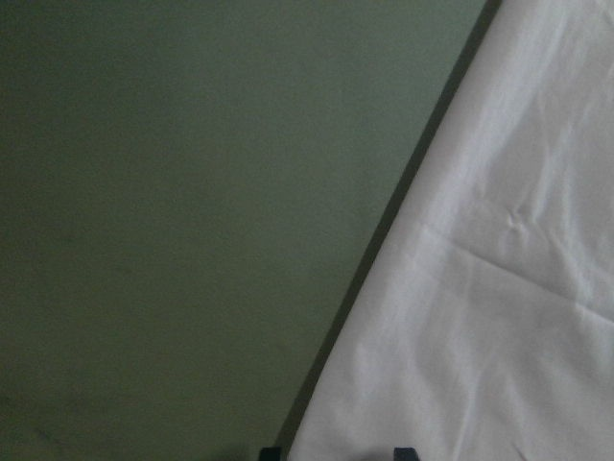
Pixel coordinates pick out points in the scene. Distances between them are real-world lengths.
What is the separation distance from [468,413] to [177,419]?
0.374ft

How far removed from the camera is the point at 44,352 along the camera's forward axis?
0.522ft

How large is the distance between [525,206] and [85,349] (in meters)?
0.18

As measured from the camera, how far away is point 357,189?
17.5 cm

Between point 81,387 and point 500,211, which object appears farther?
point 500,211

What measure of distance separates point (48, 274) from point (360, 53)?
5.63 inches

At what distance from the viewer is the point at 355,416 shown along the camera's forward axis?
0.562ft

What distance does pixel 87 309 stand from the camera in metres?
0.16

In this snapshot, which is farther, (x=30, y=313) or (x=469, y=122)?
(x=469, y=122)

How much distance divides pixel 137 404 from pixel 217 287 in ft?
0.17

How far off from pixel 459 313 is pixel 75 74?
17.2 centimetres

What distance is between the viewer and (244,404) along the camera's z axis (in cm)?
16.8

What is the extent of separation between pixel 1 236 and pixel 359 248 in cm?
13.0

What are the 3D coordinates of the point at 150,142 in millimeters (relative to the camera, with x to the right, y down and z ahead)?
(-58, -33, 165)

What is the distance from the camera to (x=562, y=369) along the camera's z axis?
0.19 m

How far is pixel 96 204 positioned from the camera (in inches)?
6.40

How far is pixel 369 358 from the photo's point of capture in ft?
0.57

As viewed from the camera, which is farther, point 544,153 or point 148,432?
point 544,153

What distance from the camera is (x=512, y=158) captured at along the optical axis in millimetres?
183

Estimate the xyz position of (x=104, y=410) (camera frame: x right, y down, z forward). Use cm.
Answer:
(-7.4, 6.4, 16.1)

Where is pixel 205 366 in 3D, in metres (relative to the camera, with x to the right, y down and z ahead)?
(-0.038, 0.050, 0.166)
